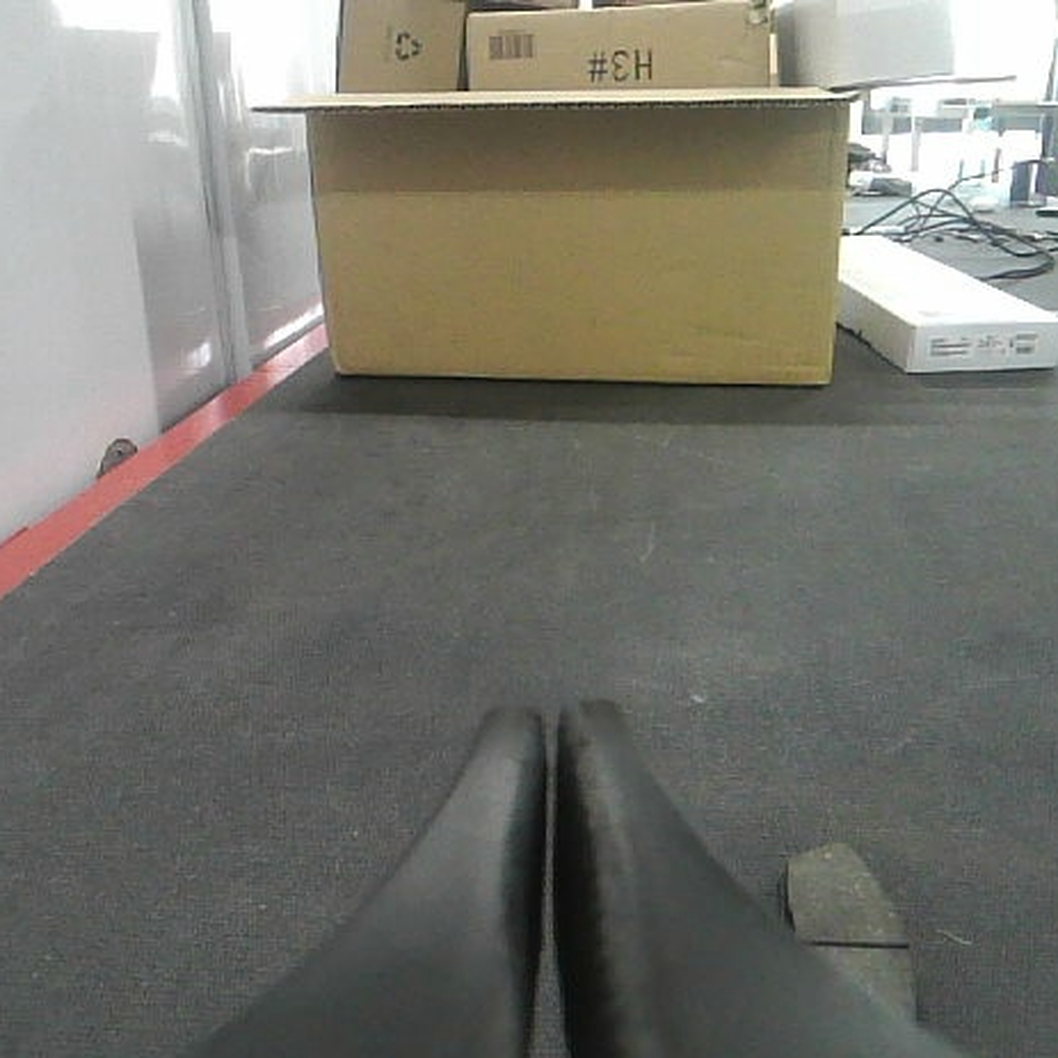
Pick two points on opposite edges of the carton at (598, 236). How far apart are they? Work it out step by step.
Actual span: about 44.3 cm
Endpoints: (318, 236), (839, 236)
Apparent span = 839 - 318 = 521 px
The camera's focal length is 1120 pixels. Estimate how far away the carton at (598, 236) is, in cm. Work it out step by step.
Distance from the camera = focal length * actual span / apparent span = 1120 * 44.3 / 521 = 95.2 cm
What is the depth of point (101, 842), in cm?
40.9
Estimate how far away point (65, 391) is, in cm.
79.1
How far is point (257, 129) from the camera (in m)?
1.17
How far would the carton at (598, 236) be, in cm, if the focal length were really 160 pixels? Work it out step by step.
Distance from the camera = focal length * actual span / apparent span = 160 * 44.3 / 521 = 13.6 cm
